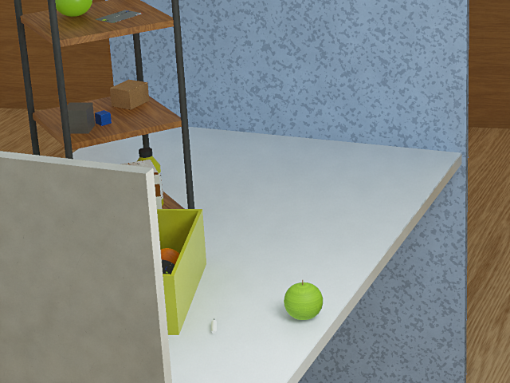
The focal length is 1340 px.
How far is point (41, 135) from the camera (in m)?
5.658
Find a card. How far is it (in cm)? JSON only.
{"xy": [119, 16], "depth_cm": 278.6}
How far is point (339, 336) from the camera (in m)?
3.537
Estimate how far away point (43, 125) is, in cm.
286.0
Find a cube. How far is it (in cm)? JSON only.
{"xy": [103, 117], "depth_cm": 281.2}
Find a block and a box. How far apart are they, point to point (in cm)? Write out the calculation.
Block: at (80, 117), depth ≈ 276.6 cm
Box: at (129, 94), depth ≈ 289.1 cm
Offset in the image plane ≈ 10.6 cm
Depth offset = 289.1 - 276.6 = 12.5 cm
Distance = √(offset in the image plane² + depth offset²) = √(10.6² + 12.5²) = 16.4 cm
